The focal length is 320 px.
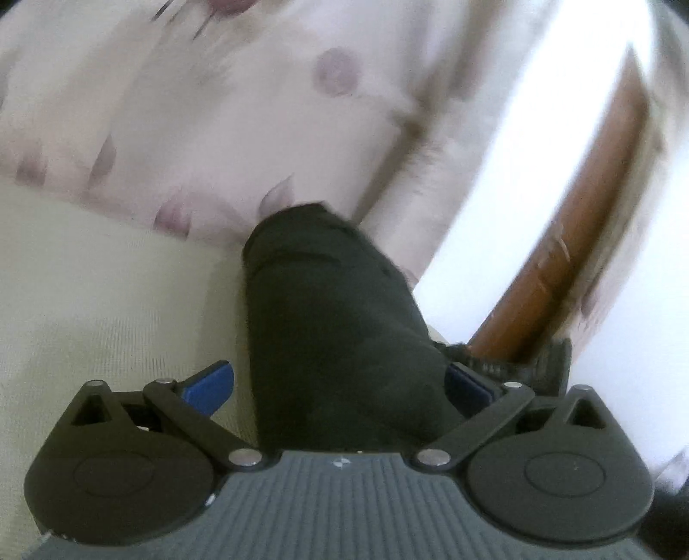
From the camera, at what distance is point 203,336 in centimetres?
28.6

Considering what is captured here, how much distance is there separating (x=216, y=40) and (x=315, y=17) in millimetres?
147

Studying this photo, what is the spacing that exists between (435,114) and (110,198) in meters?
0.520

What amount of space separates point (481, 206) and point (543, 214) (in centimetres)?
29.8

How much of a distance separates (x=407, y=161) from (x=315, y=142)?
0.529 ft

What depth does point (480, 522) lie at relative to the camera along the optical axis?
40mm

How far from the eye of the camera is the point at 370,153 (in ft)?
1.641

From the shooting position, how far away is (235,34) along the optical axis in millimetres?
283

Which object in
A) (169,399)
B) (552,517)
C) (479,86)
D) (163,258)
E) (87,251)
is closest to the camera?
(552,517)

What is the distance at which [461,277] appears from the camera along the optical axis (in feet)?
2.626

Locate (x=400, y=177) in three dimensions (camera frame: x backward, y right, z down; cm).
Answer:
(-51.7, 10.3, -18.5)

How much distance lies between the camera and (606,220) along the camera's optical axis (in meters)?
0.991

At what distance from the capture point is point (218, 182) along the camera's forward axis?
0.423 metres

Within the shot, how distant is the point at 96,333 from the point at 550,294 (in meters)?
1.359

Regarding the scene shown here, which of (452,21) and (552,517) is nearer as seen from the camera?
(552,517)

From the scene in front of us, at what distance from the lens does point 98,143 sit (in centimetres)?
31.3

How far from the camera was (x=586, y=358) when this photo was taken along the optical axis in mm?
1197

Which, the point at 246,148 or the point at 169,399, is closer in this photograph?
the point at 169,399

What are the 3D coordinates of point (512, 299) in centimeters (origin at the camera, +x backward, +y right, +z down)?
(-96.9, 57.5, 3.8)

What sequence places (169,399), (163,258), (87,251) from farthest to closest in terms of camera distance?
1. (163,258)
2. (87,251)
3. (169,399)

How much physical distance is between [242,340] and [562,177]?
0.962m

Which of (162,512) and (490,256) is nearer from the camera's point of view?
(162,512)

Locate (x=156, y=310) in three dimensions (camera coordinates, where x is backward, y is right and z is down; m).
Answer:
(-0.276, -0.176, 0.022)
